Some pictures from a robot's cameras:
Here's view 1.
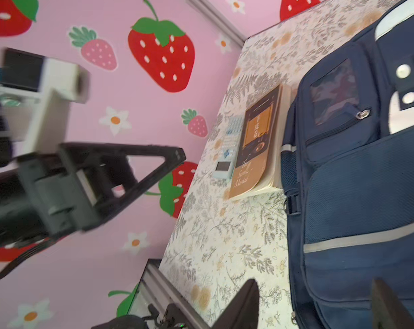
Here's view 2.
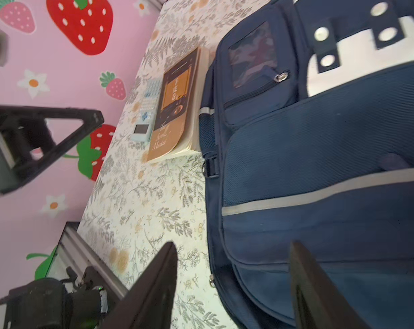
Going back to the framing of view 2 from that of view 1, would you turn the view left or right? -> right
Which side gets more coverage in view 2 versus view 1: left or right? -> right
